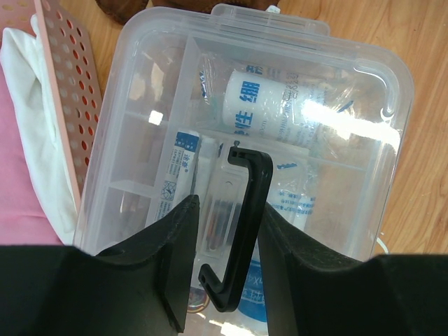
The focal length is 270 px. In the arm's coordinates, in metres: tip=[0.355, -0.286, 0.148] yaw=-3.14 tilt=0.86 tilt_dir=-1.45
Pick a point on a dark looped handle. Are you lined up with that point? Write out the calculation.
Dark looped handle: pixel (225, 293)
Going straight down, the gripper lands at: (228, 203)
Offset right in the picture ≈ 0.004 m
Offset up in the picture ≈ -0.035 m
Picture right, in the arm's axes = (cos(yaw), sin(yaw)) = (cos(-3.14), sin(-3.14)) = (-1.000, -0.002)
Picture up, in the arm's axes = (-sin(yaw), cos(yaw)) = (0.002, -1.000)
Move = offset right × picture right + offset up × picture up = 0.004 × (-1.000, -0.002) + (-0.035) × (0.002, -1.000) = (-0.004, 0.035) m
New position = tip + move = (0.355, -0.286) + (-0.004, 0.035) = (0.351, -0.251) m
Length of the move = √((-0.004)² + 0.035²) = 0.035 m
Lined up (within 0.02 m)? 0.035 ≥ 0.02, so no
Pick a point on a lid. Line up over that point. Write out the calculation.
Lid: pixel (201, 84)
Going straight down, the gripper lands at: (228, 203)
Offset right in the picture ≈ -0.018 m
Offset up in the picture ≈ 0.068 m
Picture right, in the arm's axes = (cos(yaw), sin(yaw)) = (cos(-3.14), sin(-3.14)) = (-1.000, -0.002)
Picture up, in the arm's axes = (-sin(yaw), cos(yaw)) = (0.002, -1.000)
Move = offset right × picture right + offset up × picture up = -0.018 × (-1.000, -0.002) + 0.068 × (0.002, -1.000) = (0.018, -0.068) m
New position = tip + move = (0.355, -0.286) + (0.018, -0.068) = (0.373, -0.354) m
Length of the move = √(0.018² + (-0.068)²) = 0.070 m
Already lined up (within 0.02 m)? 0.070 ≥ 0.02, so no
